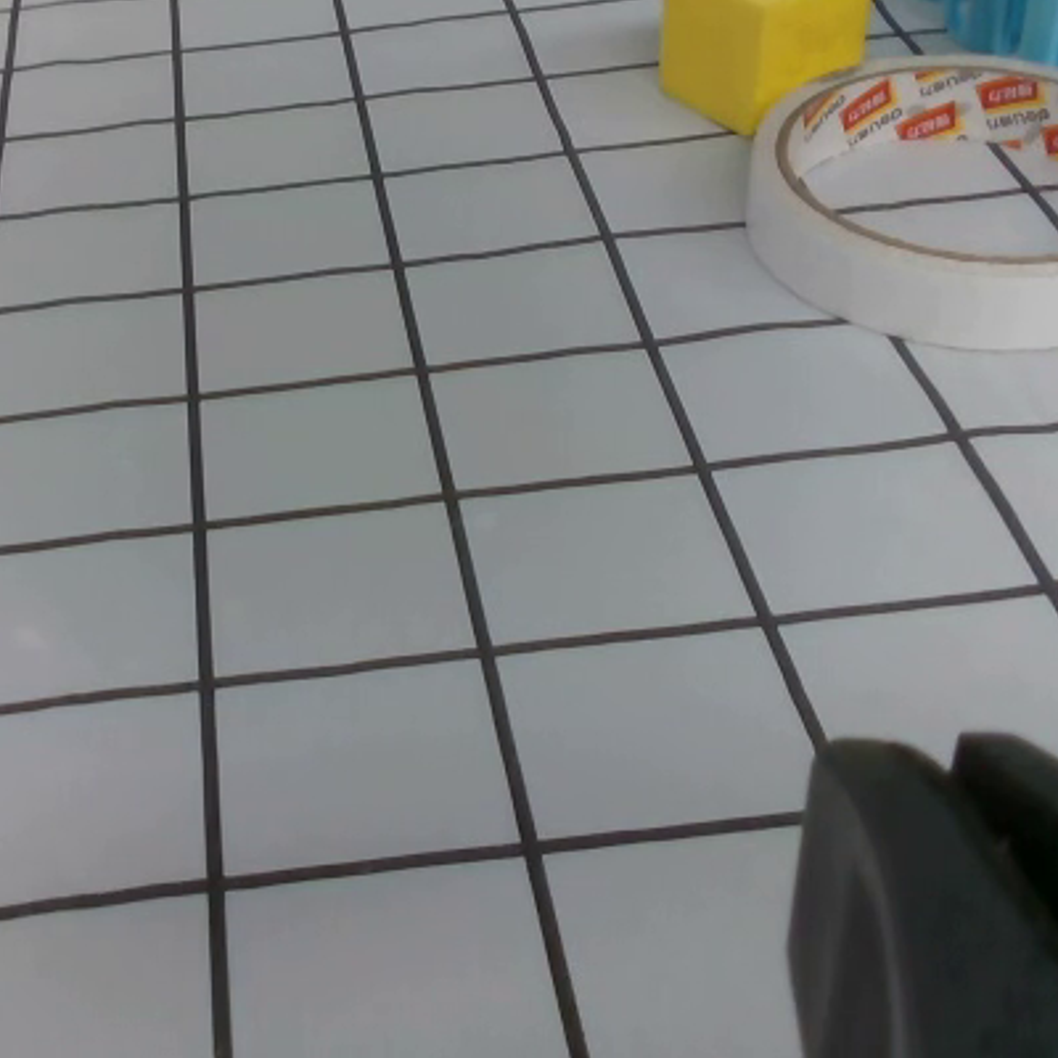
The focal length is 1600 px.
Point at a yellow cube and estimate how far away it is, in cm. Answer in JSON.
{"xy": [765, 9], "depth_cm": 38.7}
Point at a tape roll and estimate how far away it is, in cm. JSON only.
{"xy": [900, 286], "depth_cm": 33.7}
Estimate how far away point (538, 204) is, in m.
0.40
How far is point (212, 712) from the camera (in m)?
0.28
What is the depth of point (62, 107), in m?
0.46
